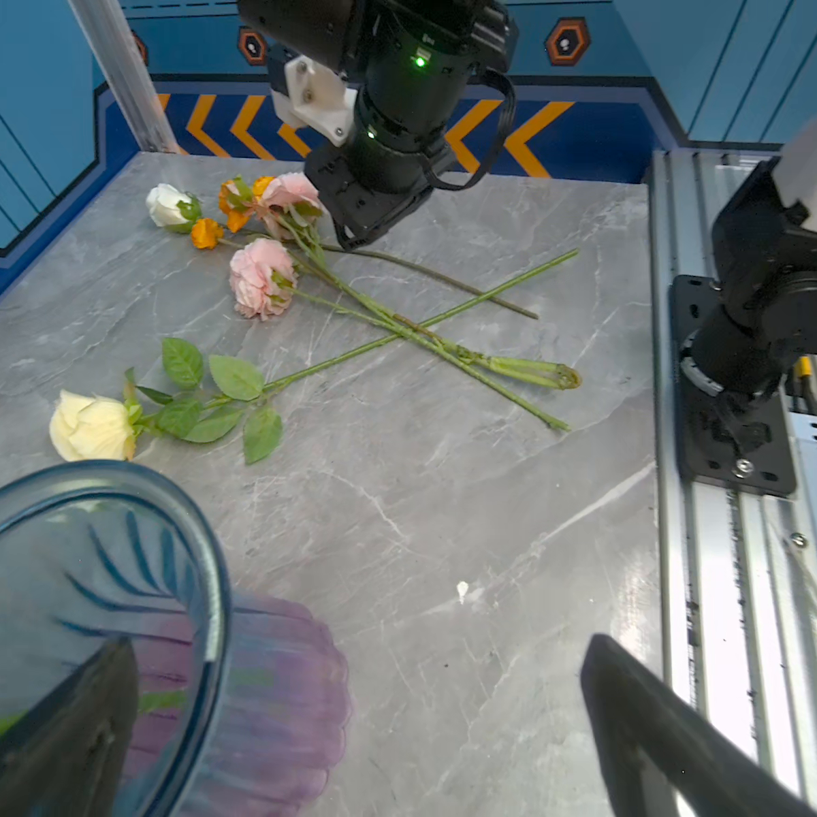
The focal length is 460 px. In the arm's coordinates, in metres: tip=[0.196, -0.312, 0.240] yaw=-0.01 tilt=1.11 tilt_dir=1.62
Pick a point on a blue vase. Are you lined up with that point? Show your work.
Blue vase: pixel (212, 566)
Spot straight below the gripper: (403, 730)
Offset right in the picture ≈ -0.038 m
Offset up in the picture ≈ 0.023 m
Picture right, in the arm's axes = (cos(yaw), sin(yaw)) = (cos(-0.01), sin(-0.01)) = (1.000, -0.010)
Picture up, in the arm's axes = (-sin(yaw), cos(yaw)) = (0.010, 1.000)
Move = offset right · picture right + offset up · picture up = -0.038 · (1.000, -0.010) + 0.023 · (0.010, 1.000) = (-0.038, 0.023) m
Target = tip + move = (0.196, -0.312) + (-0.038, 0.023) = (0.158, -0.289) m
Distance to move = √((-0.038)² + 0.023²) = 0.044 m
Lined up (within 0.02 m)? 0.044 ≥ 0.02, so no
